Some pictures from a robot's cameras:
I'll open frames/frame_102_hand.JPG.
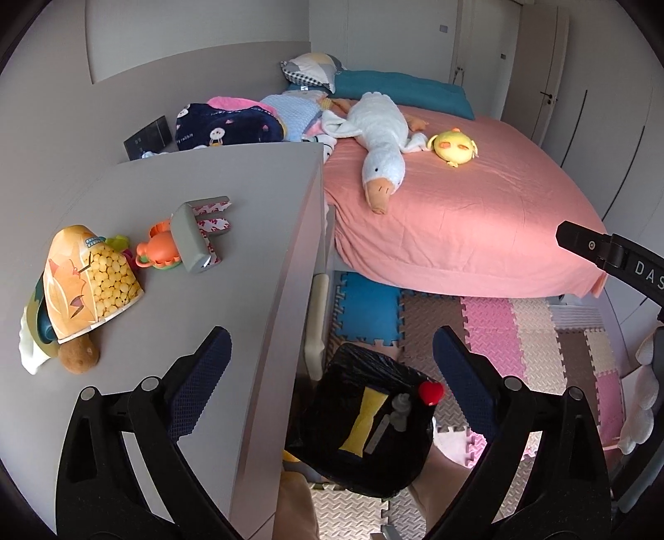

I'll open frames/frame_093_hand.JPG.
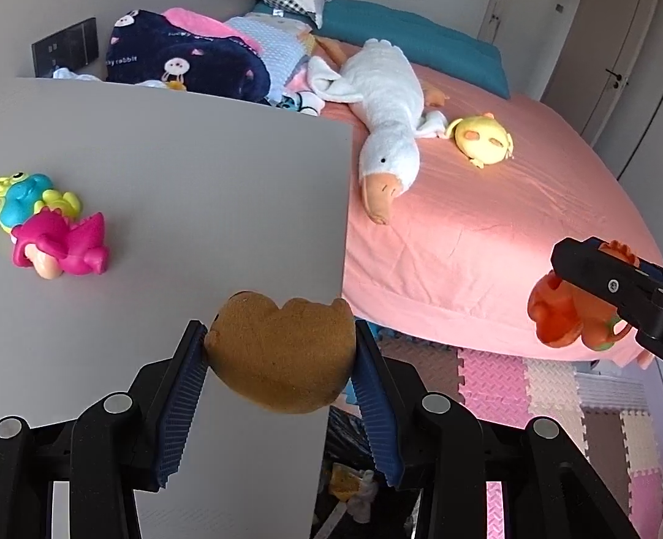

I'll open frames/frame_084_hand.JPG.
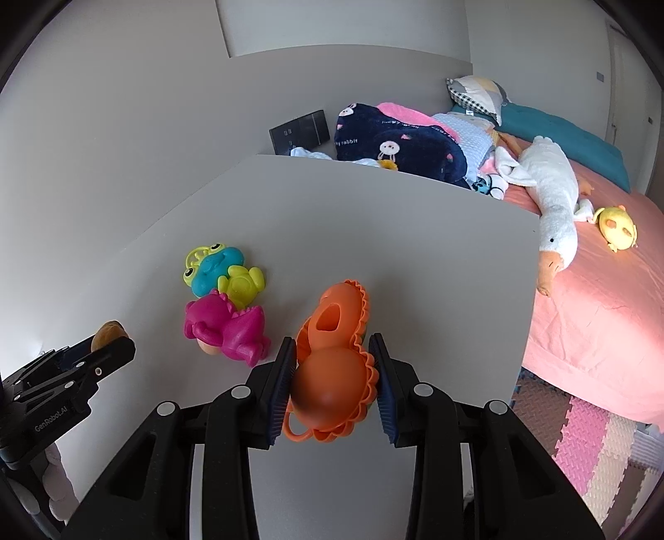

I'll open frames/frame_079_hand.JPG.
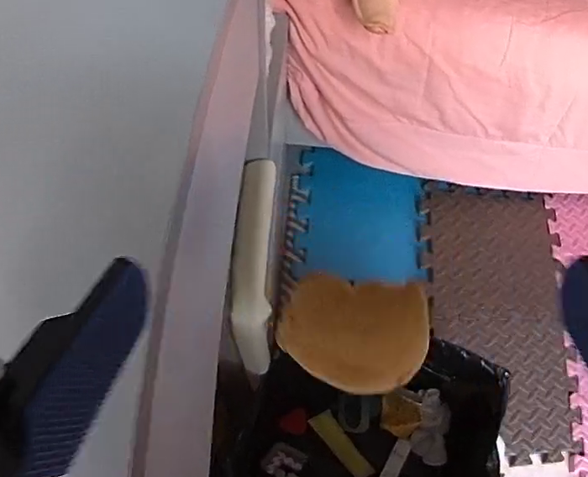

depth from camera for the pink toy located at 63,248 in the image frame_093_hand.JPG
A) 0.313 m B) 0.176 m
B

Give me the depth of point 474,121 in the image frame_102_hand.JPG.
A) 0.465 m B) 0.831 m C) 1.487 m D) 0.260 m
C

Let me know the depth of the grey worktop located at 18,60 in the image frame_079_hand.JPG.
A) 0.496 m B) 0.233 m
B

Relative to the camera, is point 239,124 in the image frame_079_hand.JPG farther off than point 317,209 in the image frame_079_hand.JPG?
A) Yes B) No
B

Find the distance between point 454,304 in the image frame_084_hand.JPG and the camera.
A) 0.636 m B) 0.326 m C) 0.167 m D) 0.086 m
C

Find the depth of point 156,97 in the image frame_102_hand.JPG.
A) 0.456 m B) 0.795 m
A

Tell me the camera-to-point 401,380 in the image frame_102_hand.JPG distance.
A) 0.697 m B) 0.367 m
A

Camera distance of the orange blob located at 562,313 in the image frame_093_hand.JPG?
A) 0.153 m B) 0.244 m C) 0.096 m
A

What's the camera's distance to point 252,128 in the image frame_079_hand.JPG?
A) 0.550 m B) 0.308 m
A

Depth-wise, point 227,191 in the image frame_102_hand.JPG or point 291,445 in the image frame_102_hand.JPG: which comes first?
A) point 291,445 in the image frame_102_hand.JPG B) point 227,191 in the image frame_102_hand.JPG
B

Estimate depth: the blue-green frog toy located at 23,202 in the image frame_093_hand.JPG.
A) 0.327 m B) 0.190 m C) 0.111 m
B

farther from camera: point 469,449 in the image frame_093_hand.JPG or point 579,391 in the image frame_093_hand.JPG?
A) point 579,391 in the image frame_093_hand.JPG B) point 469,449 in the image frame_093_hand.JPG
A

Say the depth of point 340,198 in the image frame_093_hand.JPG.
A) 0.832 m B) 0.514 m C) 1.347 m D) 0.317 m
D

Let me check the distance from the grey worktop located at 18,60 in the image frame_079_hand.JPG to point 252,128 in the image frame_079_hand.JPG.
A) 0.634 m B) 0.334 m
B

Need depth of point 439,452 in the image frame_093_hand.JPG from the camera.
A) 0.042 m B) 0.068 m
B

